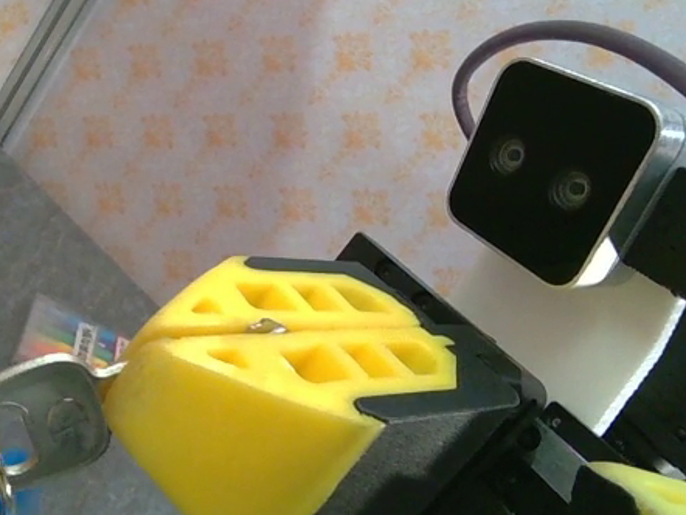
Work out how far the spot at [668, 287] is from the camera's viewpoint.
approx. 13cm
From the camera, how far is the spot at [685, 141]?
approx. 13cm
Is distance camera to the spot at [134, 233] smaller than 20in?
no
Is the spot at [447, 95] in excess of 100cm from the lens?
no
